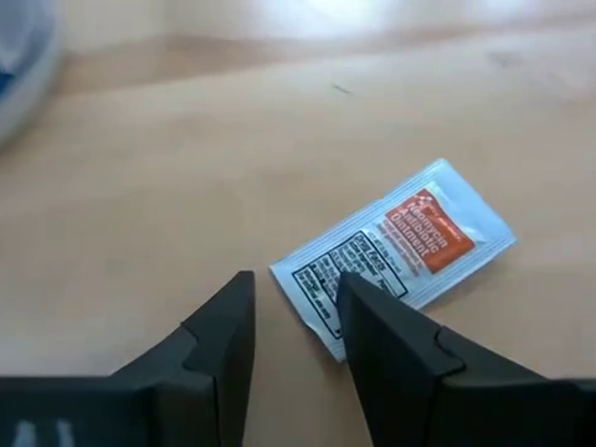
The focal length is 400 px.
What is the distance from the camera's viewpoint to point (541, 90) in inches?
5.02

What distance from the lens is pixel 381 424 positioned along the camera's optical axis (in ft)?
0.265

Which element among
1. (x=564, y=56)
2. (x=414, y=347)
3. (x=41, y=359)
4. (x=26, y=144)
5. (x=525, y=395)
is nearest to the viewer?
(x=525, y=395)

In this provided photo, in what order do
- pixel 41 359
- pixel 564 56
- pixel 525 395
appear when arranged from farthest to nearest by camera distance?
pixel 564 56 → pixel 41 359 → pixel 525 395

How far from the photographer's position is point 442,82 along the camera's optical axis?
0.416 ft

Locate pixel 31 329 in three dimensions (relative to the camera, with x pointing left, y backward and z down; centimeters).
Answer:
(6.5, -9.2, 2.6)

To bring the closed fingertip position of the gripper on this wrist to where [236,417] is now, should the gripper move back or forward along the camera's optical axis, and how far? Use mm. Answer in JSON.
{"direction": "back", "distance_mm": 33}

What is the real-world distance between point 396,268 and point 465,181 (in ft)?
0.105

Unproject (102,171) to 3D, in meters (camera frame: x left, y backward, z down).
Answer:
(0.055, -0.109, -0.014)

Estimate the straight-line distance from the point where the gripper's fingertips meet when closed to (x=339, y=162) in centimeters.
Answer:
3.9

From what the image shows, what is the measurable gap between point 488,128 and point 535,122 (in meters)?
0.014

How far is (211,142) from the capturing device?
11.5 cm

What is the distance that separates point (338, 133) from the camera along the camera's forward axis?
118 mm

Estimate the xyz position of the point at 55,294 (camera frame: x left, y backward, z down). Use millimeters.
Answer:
(61, -96, 18)

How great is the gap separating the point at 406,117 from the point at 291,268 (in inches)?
2.27

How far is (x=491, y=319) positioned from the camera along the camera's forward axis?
101 mm

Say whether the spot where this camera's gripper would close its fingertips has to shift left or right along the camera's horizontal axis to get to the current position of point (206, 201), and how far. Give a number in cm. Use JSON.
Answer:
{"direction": "left", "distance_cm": 2.6}

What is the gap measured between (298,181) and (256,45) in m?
0.051

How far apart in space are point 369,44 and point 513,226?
71mm

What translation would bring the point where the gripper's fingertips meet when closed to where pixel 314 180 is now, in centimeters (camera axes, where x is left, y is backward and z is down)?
(-0.3, -0.2, -3.2)

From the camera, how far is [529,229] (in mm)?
110

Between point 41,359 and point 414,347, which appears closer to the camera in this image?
point 414,347

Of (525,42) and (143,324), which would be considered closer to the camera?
(143,324)

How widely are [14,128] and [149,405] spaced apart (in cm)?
11.5

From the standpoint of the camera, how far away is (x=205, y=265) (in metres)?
0.101

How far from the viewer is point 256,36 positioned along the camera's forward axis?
5.11 inches

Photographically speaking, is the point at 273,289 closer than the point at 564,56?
Yes
